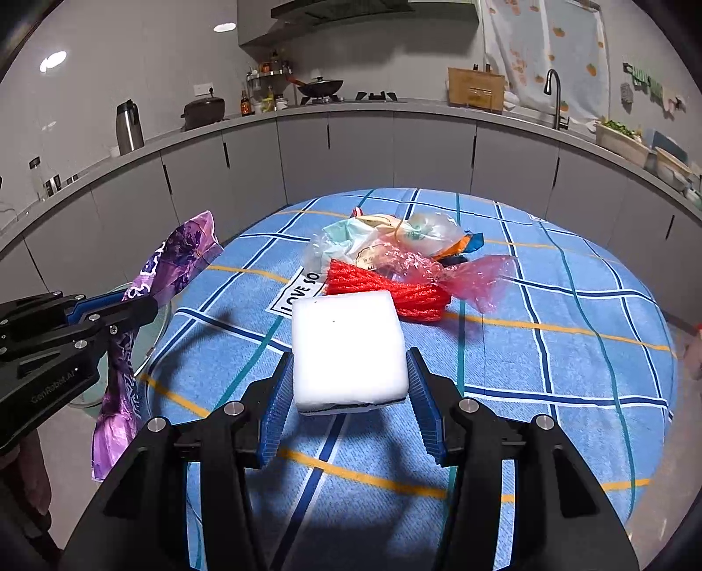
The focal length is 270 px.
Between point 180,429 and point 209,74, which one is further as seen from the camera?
point 209,74

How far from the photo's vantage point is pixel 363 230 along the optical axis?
0.881 ft

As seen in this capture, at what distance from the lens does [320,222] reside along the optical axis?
37.4 cm

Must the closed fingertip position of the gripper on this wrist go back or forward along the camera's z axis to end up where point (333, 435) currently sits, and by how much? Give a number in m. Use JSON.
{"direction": "forward", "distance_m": 0.021}

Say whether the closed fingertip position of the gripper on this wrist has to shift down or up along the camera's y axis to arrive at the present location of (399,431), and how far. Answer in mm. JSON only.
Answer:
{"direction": "down", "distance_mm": 55}

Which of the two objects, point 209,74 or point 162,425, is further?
point 209,74

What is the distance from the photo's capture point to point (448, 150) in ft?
3.770

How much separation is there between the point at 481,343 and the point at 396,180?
1360 millimetres

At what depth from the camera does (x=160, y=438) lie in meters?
0.056

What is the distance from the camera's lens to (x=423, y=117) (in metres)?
1.106

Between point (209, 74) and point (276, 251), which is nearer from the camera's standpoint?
point (276, 251)

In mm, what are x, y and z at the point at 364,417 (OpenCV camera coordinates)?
(12, 84, 162)

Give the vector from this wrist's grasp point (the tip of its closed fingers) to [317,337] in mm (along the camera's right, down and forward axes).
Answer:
(-15, -13, -5)

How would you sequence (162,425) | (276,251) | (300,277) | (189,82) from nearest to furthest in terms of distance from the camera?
(162,425) < (300,277) < (276,251) < (189,82)

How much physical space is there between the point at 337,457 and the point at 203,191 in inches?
58.65

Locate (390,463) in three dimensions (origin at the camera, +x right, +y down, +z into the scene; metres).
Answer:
(0.026, 0.103, 0.134)

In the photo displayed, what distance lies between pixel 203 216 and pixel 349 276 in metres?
0.126

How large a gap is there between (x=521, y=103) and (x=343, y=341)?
1.927 m

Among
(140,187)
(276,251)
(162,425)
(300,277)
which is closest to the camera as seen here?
(162,425)

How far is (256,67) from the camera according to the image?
1.654 metres

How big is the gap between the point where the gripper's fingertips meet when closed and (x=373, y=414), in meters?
0.060

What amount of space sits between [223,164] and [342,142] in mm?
689

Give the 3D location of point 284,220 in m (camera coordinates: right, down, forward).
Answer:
(-0.091, -0.098, 0.381)

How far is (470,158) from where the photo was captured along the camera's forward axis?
44.04 inches

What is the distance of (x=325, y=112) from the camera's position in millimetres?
1326

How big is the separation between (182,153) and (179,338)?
4.259ft

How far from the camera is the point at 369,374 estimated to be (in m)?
0.112
